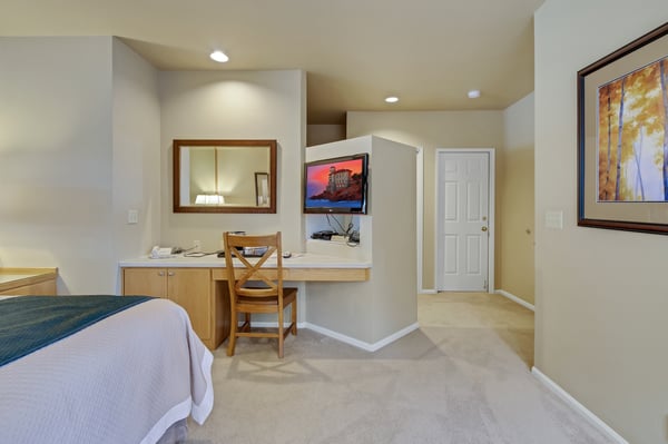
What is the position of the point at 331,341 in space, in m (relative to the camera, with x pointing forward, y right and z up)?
(2.76, -0.03, -1.10)

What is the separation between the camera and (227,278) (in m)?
2.51

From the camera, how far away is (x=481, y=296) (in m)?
4.16

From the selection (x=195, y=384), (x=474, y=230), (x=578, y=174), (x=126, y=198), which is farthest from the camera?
(x=474, y=230)

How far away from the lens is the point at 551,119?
199 cm

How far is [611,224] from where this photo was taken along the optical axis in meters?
1.56

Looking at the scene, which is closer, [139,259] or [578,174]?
[578,174]

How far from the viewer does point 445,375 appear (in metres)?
2.18

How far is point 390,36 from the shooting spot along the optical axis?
2.44m

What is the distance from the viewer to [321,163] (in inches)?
115

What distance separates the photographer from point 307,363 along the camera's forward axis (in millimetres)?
2344

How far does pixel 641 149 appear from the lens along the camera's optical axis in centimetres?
142

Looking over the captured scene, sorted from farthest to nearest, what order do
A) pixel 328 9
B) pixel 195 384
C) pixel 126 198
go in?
pixel 126 198
pixel 328 9
pixel 195 384

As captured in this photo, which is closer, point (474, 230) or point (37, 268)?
point (37, 268)

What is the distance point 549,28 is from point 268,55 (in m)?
2.18

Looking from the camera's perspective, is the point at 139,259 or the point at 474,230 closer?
the point at 139,259

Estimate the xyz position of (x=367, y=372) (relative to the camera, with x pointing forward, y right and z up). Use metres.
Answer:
(2.23, 0.25, -1.12)

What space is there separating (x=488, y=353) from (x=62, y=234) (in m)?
3.66

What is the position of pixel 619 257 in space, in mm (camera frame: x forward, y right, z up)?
(1539, 1465, -183)

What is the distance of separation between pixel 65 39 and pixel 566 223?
13.1 ft

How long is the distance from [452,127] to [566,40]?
2.44 metres

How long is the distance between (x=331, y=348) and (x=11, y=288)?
7.88 ft

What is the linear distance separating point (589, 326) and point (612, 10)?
5.61ft
